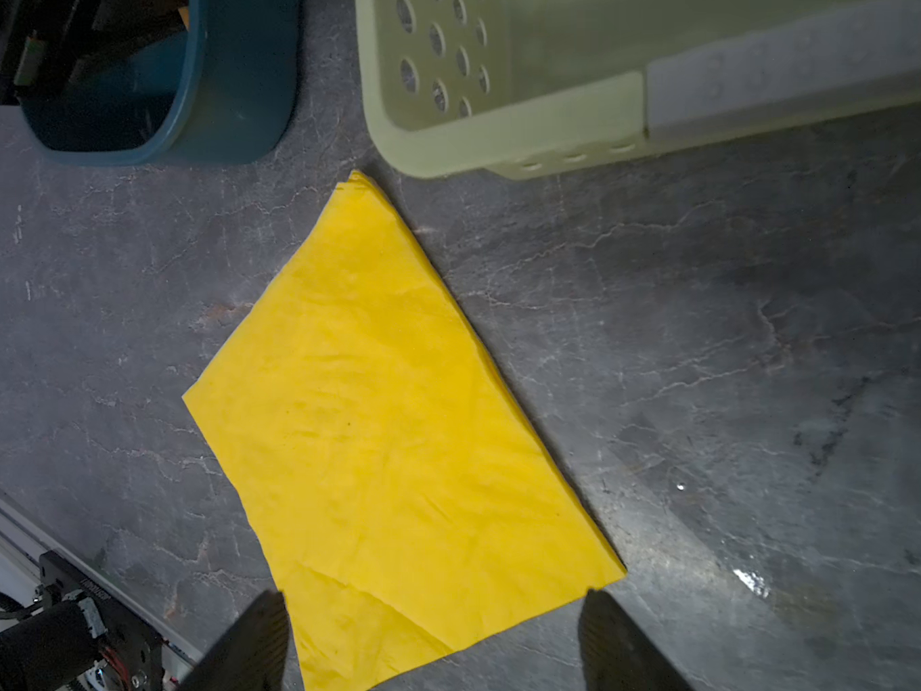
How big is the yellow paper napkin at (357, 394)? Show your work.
Real size ~ 20.3 cm
Edge pixels: (295, 254), (470, 646)
Size in pixels = sqrt((470 - 295)**2 + (646 - 254)**2) = 429 px
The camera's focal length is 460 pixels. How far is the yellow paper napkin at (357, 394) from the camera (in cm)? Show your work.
Distance = focal length * real size / size in pixels = 460 * 20.3 / 429 = 21.8 cm
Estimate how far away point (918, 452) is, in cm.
13.4
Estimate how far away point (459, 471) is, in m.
0.21
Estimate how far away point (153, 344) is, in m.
0.33
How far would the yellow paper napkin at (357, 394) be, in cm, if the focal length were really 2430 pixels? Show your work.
Distance = focal length * real size / size in pixels = 2430 * 20.3 / 429 = 115.0 cm
